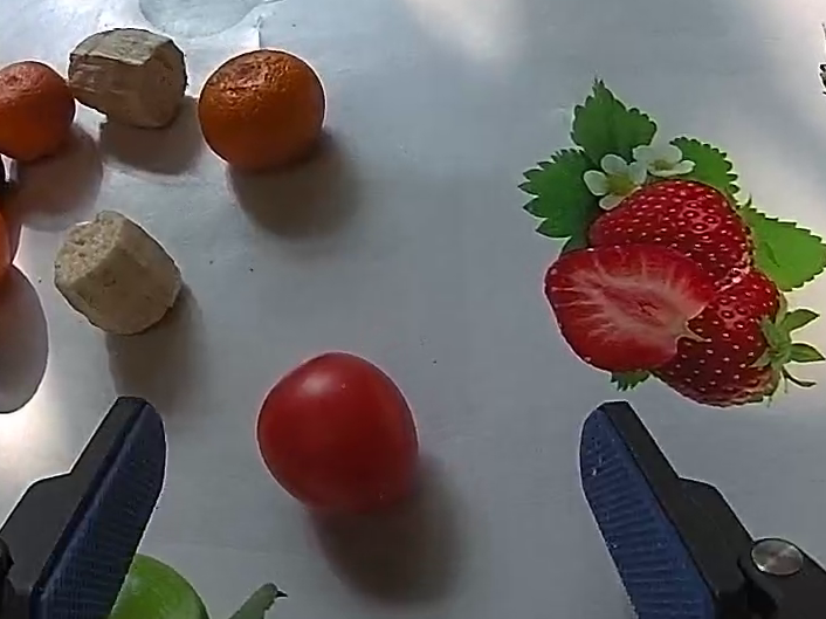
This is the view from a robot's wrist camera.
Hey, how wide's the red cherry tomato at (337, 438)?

About 2.9 cm, judging by the image.

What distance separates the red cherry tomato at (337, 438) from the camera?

Around 12.5 cm.

